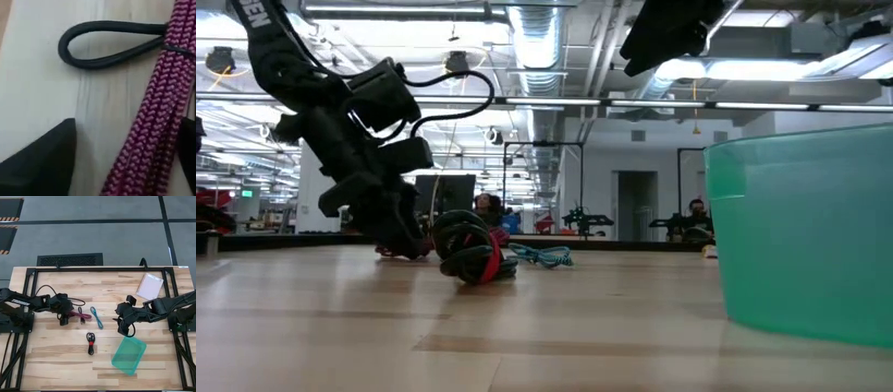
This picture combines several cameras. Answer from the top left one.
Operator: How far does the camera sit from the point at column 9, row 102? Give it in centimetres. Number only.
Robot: 10.6
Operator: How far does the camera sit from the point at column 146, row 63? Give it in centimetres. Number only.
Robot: 10.6
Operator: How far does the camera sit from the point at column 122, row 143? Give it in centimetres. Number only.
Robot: 9.9
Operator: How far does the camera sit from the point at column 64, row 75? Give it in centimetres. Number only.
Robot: 10.7
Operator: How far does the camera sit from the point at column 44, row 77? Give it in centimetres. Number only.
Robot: 10.7
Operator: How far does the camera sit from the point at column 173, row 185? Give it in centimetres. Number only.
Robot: 9.3
